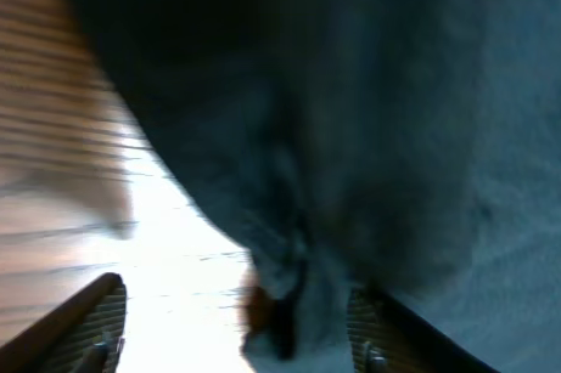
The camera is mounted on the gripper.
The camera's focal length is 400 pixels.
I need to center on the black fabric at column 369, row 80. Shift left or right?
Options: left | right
right
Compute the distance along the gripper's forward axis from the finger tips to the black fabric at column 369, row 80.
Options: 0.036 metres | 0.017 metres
0.017 metres
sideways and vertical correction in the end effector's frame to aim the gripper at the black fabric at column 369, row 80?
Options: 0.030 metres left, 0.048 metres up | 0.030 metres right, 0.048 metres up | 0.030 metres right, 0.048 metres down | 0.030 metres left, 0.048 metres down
0.030 metres right, 0.048 metres up
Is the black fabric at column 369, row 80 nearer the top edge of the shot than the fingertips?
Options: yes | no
yes
